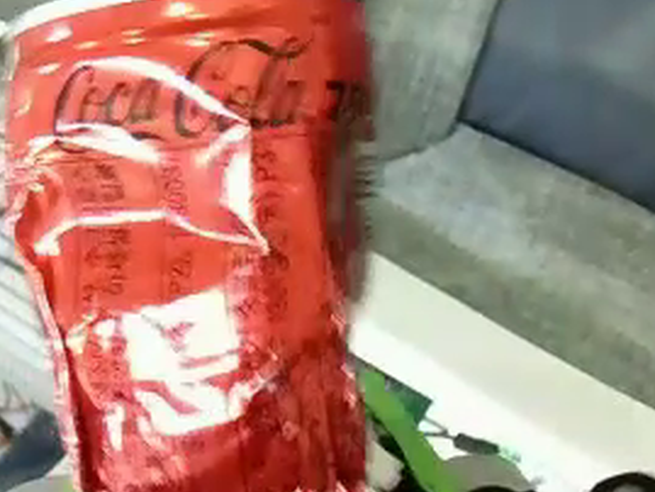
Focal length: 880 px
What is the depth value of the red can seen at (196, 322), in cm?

10.2 cm.

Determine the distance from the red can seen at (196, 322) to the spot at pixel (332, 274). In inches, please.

0.7 in.

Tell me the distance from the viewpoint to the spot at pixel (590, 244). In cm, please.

30.6 cm.

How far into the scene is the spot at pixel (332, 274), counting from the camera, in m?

0.106 m.

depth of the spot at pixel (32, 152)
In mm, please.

101 mm.

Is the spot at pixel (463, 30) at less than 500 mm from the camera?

Yes.

